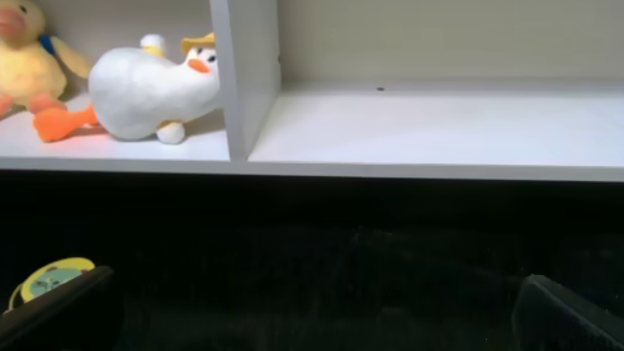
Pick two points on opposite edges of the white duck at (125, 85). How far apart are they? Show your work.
True span: about 7.6 cm
Opposite edges: (124, 48), (128, 138)
Span in the image = sqrt((128 - 124)^2 + (138 - 48)^2) = 90 px
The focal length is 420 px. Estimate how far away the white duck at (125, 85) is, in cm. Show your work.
Depth = focal length * true span / span in the image = 420 * 7.6 / 90 = 35.5 cm
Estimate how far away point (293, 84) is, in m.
0.477
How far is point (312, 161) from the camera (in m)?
0.311
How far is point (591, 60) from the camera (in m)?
0.450
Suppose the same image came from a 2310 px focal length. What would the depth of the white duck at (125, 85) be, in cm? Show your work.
Depth = focal length * true span / span in the image = 2310 * 7.6 / 90 = 195.1 cm
